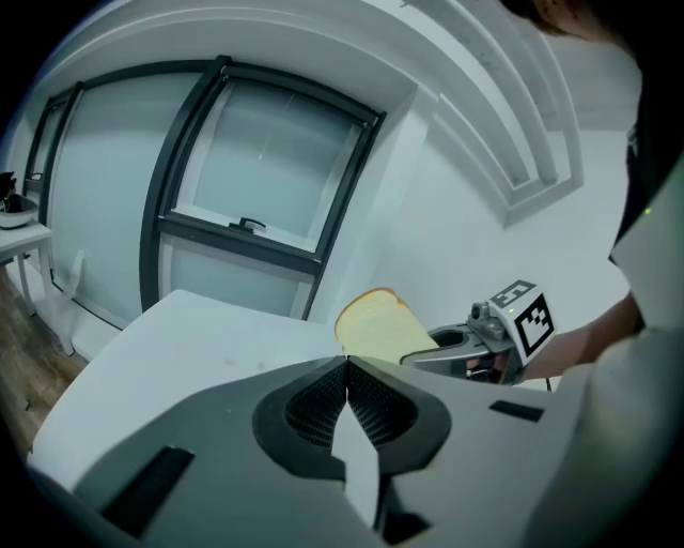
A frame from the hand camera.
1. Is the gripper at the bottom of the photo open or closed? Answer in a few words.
Closed, with fingertips together
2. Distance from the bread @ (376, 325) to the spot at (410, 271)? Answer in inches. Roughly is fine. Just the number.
21
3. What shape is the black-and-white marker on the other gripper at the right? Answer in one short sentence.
The marker is square.
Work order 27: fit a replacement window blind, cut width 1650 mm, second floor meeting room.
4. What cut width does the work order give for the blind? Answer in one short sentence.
The work order gives a cut width of 1650 mm.
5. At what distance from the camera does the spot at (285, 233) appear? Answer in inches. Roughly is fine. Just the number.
30
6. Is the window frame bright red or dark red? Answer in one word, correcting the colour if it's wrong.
Grey
